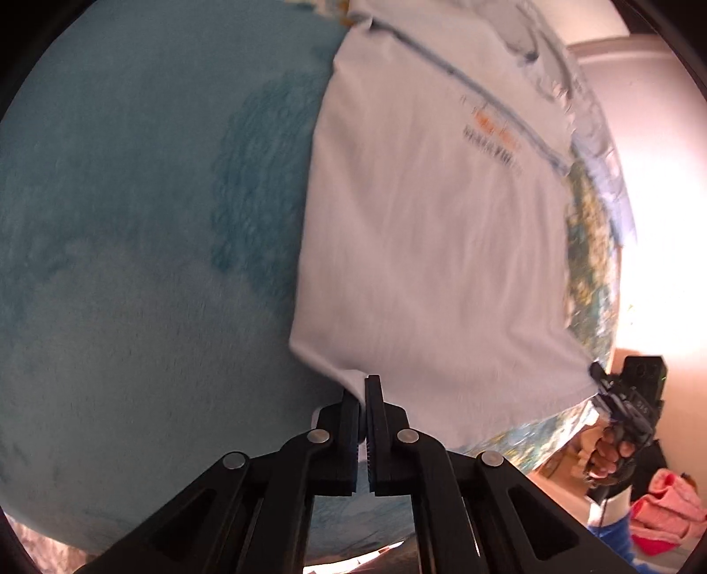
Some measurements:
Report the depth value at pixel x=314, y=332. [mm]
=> Estimated at 166 millimeters.
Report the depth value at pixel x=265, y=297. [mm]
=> Estimated at 149 millimeters.
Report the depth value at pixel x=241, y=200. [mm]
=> Estimated at 133 millimeters.
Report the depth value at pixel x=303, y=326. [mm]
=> Estimated at 165 millimeters.
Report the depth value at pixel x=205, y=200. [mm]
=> Estimated at 124 millimeters.
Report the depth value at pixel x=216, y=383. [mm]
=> Estimated at 140 millimeters.
